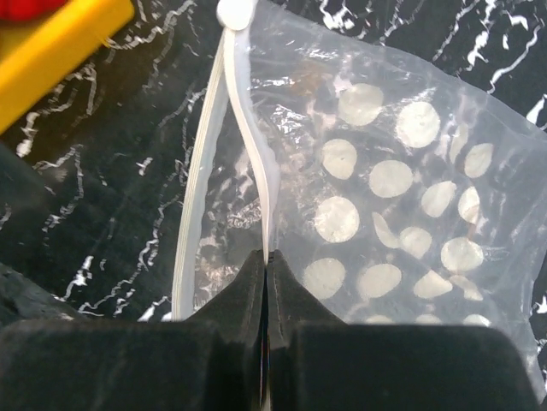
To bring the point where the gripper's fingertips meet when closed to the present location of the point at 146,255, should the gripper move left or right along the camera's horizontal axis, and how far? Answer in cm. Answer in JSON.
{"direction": "left", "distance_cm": 10.1}

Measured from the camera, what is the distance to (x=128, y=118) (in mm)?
303

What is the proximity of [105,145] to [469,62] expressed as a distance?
12.07 inches

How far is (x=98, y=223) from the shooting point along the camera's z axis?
30.3cm

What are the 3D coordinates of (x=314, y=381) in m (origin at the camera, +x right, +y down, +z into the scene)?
(0.004, 0.016, 0.033)

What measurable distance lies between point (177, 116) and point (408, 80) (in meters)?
0.189

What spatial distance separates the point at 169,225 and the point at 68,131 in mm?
114

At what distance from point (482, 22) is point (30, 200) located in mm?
347

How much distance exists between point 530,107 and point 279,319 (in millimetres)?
322

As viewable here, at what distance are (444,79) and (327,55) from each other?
3.81 inches

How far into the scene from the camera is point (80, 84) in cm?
30.3

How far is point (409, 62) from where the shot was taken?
0.301 metres

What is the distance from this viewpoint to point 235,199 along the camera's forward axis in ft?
0.994

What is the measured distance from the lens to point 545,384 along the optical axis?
303 mm

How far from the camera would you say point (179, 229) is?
302 millimetres

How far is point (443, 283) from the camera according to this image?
0.293 meters

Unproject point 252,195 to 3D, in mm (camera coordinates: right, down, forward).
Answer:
(-17, -8, 302)

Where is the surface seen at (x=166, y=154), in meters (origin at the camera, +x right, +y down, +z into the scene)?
(-0.088, -0.042, 0.303)

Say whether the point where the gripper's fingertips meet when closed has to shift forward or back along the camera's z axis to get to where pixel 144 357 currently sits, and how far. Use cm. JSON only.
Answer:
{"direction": "back", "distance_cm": 11.7}

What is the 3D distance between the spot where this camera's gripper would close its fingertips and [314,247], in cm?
13.9

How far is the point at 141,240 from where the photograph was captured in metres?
0.303

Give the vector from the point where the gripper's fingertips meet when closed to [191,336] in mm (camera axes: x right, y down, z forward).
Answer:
(-5, -8, -113)
